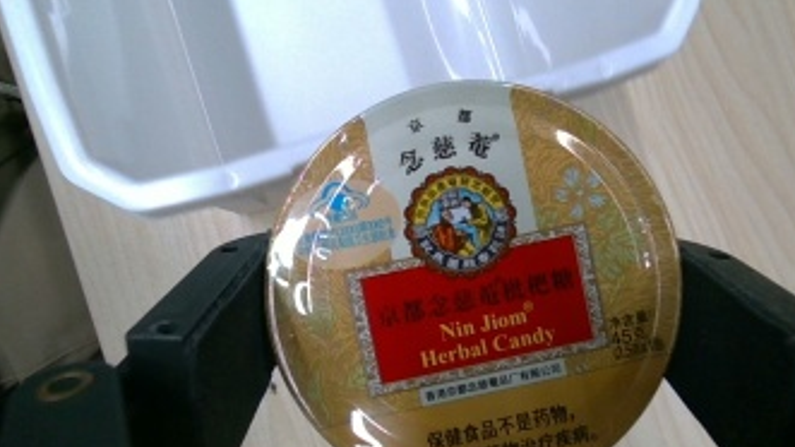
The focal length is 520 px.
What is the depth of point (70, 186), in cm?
24.6
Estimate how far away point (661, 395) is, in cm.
27.1
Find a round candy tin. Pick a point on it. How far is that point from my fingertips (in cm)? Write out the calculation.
Where the fingertips would meet: pixel (453, 256), depth ≈ 11.2 cm
Round candy tin: pixel (474, 253), depth ≈ 8.1 cm
Ahead = object depth - fingertip depth = 8.1 - 11.2 = -3.1 cm
Right of the fingertips ≈ 0.1 cm
Down from the fingertips ≈ -0.2 cm
Total distance = sqrt(ahead^2 + right^2 + down^2) = sqrt((-3.1)^2 + 0.1^2 + (-0.2)^2) = 3.1 cm
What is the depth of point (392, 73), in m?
0.265
